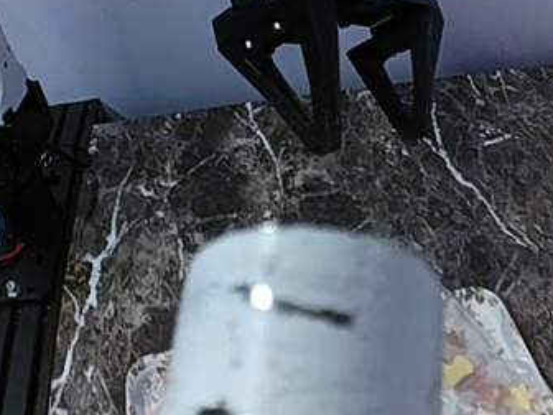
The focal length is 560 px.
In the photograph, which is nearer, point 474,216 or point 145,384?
point 145,384

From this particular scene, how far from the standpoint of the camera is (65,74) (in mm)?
671

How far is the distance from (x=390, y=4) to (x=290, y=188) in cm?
28.0

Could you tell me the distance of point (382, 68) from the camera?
34.2cm

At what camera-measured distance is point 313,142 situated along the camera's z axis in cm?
26.7

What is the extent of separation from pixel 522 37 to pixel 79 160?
0.597 metres

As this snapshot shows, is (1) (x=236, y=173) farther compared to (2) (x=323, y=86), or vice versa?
(1) (x=236, y=173)

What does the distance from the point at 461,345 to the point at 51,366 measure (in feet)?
1.065

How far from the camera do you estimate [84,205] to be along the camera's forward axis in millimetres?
561

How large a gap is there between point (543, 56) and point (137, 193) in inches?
23.06

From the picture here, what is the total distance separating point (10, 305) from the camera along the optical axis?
46.9cm

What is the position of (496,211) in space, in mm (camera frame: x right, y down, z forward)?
(209, 7, 511)

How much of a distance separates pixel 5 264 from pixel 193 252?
18.3cm

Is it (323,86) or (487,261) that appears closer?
(323,86)

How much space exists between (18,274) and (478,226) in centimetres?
42.7

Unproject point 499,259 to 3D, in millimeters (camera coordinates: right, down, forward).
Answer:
(196, 49, 472)

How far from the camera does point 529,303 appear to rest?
0.436 m

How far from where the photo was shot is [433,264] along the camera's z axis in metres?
0.476

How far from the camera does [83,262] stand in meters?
0.506

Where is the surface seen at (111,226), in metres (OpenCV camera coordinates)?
(-0.161, 0.020, 0.537)

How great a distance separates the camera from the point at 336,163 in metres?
0.576

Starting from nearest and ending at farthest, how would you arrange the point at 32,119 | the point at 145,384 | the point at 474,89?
the point at 145,384, the point at 32,119, the point at 474,89

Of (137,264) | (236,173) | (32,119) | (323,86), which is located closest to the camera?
(323,86)
